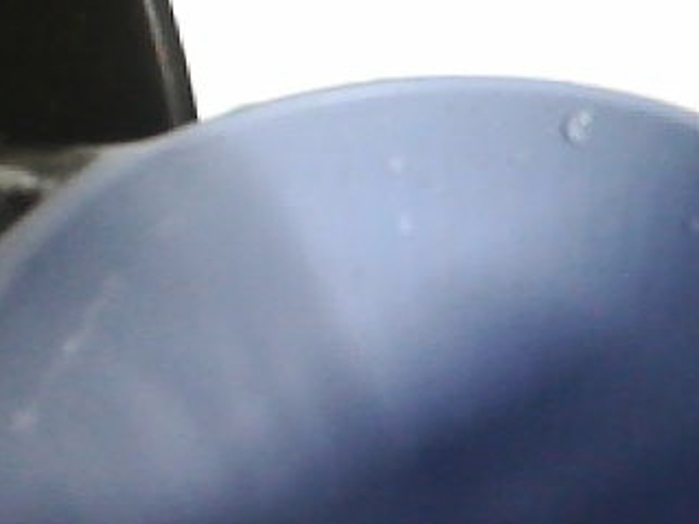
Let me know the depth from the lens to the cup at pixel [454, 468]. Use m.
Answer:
Approx. 0.128 meters.
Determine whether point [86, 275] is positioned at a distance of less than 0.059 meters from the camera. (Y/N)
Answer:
N.
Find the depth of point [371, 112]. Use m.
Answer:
Approx. 0.107 meters.
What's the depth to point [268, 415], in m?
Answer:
Approx. 0.116 meters.
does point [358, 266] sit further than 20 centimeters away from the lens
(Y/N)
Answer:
N.
